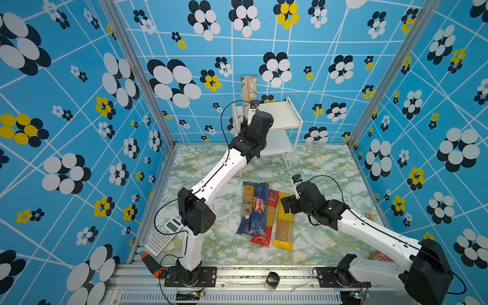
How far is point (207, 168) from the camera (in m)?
1.108
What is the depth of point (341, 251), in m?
0.812
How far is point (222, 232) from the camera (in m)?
0.870
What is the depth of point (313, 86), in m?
0.965
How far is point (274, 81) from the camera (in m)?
0.952
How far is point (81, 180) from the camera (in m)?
0.611
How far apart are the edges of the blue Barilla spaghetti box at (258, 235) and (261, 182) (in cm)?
26.8
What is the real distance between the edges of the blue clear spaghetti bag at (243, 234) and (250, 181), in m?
0.271
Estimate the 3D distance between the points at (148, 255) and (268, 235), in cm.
52.0
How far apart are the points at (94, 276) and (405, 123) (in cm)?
138.4
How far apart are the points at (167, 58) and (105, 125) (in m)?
0.404
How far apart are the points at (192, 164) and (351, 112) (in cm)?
97.9
